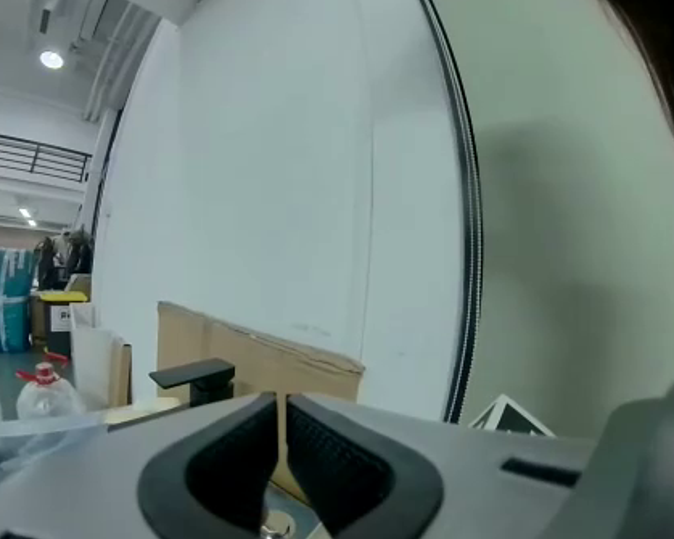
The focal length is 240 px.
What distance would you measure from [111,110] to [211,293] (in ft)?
23.532

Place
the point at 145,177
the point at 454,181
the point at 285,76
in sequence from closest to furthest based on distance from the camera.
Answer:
the point at 454,181 → the point at 285,76 → the point at 145,177

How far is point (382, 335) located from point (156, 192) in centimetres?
88.3

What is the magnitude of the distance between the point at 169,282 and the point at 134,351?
458 mm

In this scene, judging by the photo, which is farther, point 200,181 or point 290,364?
point 200,181

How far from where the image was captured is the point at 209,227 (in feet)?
1.558

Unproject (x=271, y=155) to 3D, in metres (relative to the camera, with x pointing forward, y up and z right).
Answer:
(0.396, 0.205, -0.110)

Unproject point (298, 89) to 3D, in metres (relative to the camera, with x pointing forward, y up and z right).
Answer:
(0.375, 0.323, -0.055)

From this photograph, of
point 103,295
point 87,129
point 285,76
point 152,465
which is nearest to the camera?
point 152,465

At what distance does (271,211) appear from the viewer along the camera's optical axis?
38.1 centimetres

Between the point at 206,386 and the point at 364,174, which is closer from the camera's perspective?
the point at 206,386

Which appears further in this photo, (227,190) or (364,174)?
(227,190)

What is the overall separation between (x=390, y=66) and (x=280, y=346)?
15.91 inches

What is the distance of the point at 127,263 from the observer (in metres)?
0.824

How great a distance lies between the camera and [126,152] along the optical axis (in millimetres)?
1133

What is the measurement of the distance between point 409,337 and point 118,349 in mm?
1129

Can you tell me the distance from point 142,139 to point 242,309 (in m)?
1.273

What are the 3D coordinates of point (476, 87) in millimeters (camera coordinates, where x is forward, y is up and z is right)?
(421, 370, 305)

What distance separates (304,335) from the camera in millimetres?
315

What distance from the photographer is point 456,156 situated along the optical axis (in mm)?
232

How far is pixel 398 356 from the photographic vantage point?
243mm

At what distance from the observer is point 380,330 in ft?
0.843

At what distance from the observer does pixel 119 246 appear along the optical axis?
93.7 cm
